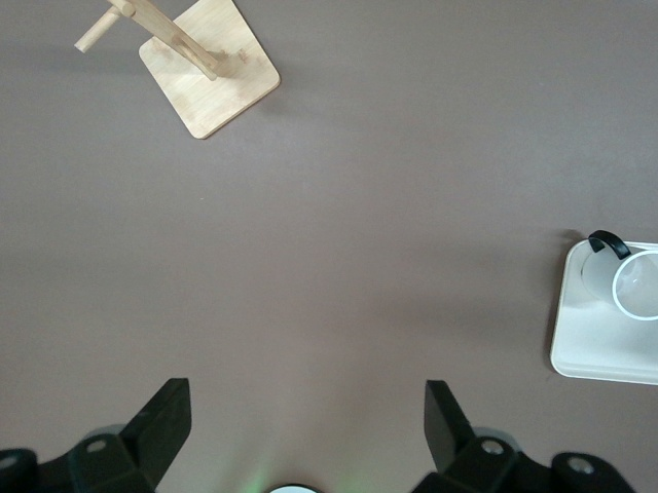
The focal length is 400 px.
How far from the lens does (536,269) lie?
23.89 inches

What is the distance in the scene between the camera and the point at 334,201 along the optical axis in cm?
61.3

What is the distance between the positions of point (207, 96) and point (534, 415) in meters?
0.72

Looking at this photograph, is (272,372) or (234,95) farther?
(272,372)

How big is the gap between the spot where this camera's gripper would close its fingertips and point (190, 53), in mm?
454

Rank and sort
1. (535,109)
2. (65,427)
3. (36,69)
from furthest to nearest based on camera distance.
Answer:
1. (65,427)
2. (36,69)
3. (535,109)

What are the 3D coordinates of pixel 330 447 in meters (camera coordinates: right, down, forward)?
(-0.003, 0.335, 0.675)

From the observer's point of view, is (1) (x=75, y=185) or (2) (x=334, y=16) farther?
(1) (x=75, y=185)

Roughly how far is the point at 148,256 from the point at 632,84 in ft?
2.52

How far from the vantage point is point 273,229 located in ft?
2.05

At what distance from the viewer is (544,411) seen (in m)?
0.64

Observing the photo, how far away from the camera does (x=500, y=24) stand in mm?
558

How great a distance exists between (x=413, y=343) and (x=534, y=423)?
0.24 metres

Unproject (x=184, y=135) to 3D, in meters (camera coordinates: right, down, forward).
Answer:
(-0.228, -0.179, 0.613)

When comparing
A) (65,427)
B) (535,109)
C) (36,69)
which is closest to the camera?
(535,109)

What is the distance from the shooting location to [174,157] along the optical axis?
619mm

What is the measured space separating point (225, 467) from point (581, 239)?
2.287ft

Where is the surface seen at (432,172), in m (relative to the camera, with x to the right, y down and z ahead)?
(0.150, -0.118, 0.595)

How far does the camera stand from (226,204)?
0.62m

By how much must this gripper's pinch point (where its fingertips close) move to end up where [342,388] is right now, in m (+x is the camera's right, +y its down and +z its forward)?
(0.028, 0.166, 0.493)

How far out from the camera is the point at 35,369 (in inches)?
27.27

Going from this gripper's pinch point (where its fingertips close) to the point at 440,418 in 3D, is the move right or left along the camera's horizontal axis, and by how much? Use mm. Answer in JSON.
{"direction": "right", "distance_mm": 44}

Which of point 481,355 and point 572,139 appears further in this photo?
point 481,355

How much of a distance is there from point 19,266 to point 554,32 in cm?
91.1

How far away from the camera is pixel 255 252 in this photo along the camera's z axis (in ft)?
2.08

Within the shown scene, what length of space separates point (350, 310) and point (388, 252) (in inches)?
4.39

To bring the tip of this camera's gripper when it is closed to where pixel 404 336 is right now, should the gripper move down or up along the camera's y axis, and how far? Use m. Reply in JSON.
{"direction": "down", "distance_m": 0.075}
